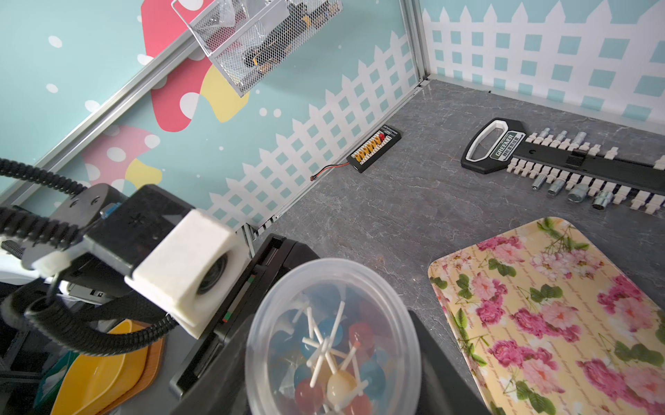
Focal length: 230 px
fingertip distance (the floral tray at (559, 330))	37.8 cm
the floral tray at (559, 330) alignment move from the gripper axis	right 29.8 cm / down 18.6 cm
